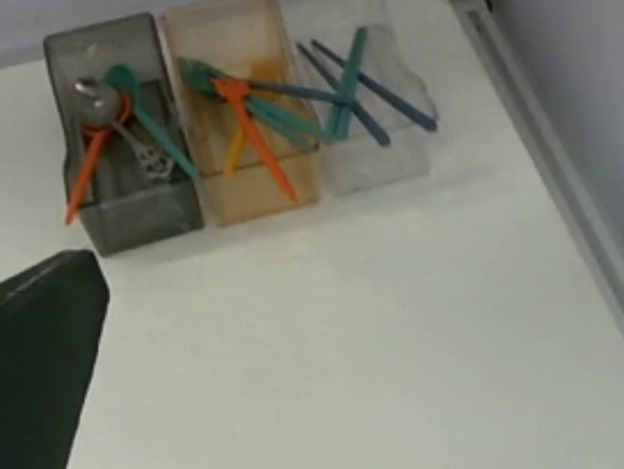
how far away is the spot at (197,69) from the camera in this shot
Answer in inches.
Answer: About 25.7 in.
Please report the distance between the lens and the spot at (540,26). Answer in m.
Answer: About 0.678 m.
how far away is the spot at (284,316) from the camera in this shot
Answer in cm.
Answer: About 57.9 cm.
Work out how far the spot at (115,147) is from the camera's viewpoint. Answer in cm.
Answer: About 61.8 cm.
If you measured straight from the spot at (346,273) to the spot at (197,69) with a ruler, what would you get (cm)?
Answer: About 18.8 cm.
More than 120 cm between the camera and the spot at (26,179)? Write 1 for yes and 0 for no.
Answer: 0
